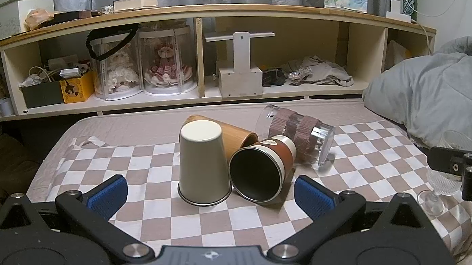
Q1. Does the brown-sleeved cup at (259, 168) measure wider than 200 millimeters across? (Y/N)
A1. N.

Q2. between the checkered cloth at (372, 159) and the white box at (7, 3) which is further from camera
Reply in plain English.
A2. Of the two, the checkered cloth at (372, 159) and the white box at (7, 3), the farther is the white box.

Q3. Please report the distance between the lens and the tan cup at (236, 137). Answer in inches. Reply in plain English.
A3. The camera is separated from the tan cup at (236, 137) by 15.2 inches.

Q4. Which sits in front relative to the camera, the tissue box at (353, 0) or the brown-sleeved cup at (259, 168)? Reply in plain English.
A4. Between the tissue box at (353, 0) and the brown-sleeved cup at (259, 168), the one more in the foreground is the brown-sleeved cup.

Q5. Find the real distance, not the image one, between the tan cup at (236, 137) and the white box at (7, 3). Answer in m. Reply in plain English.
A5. The actual distance between the tan cup at (236, 137) and the white box at (7, 3) is close to 0.850 meters.

